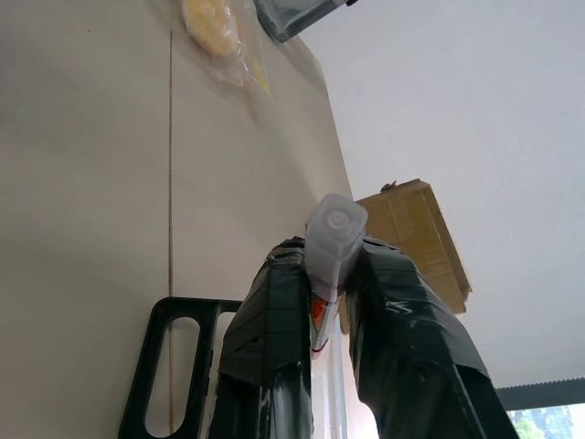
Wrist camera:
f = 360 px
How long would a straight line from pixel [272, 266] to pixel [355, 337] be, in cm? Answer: Roughly 2.3 cm.
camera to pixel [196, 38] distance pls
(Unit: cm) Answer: It's about 30.7 cm away.
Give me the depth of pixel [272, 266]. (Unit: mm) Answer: Pixel [272, 266] sits about 75 mm away.
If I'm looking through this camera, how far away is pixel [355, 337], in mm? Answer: 75 mm.
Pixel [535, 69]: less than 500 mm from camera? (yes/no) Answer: No
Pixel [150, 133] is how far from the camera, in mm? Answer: Depth: 244 mm.
